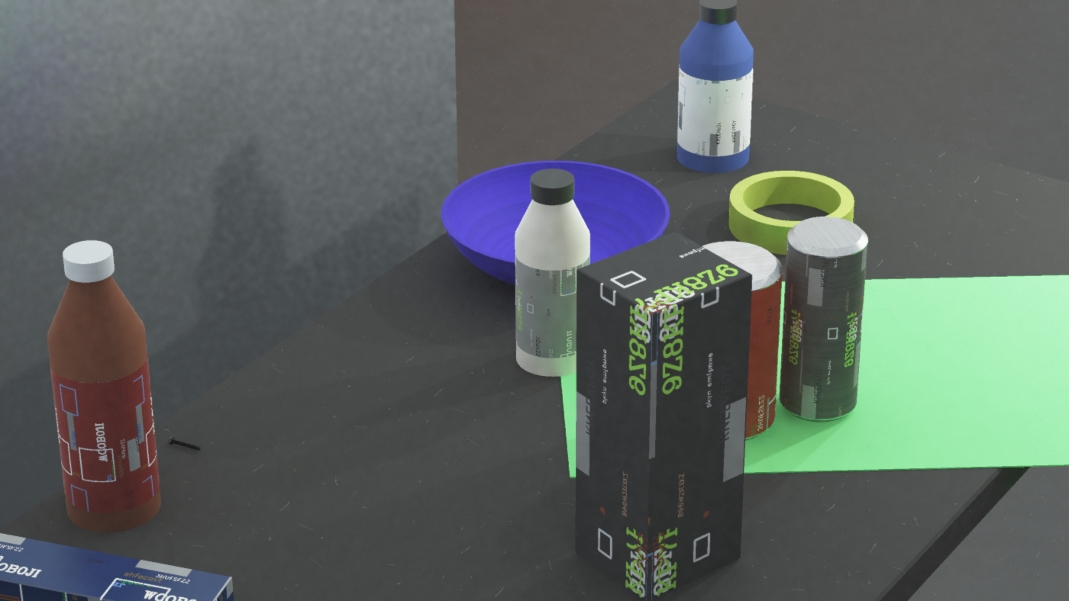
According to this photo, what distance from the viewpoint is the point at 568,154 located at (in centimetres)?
208.3

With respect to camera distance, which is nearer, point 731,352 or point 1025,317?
point 731,352

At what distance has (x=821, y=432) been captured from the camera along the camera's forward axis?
1.71 metres

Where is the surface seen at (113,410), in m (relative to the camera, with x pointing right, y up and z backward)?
(-0.261, -0.068, -1.569)

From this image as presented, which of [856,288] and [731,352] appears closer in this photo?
[731,352]

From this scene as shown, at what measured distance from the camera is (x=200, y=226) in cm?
211.2

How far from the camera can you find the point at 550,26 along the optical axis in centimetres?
421.5

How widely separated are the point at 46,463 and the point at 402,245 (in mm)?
477

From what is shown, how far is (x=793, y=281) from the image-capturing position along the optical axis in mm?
1676

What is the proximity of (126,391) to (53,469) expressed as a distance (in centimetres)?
49.6

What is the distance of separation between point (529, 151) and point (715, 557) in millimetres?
2273

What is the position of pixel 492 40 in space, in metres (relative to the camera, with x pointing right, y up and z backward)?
(-0.068, 0.427, -4.164)

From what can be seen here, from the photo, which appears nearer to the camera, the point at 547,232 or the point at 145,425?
the point at 145,425

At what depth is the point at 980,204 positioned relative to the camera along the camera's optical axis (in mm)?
2002

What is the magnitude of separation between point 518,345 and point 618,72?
2312mm

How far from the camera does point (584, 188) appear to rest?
196.3cm

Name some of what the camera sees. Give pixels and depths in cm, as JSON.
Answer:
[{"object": "bolt", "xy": [182, 443], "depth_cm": 169.6}, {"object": "bottle", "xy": [102, 397], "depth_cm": 156.3}]

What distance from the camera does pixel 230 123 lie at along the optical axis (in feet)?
6.92
